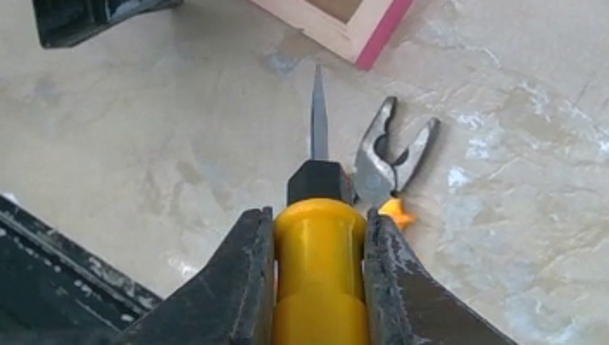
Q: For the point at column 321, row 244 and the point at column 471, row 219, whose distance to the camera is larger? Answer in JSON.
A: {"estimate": "point at column 471, row 219"}
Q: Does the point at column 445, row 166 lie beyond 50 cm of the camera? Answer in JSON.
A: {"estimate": false}
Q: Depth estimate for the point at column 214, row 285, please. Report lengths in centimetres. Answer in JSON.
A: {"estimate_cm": 10.3}
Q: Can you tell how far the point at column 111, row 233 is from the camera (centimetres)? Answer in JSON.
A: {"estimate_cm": 43.0}
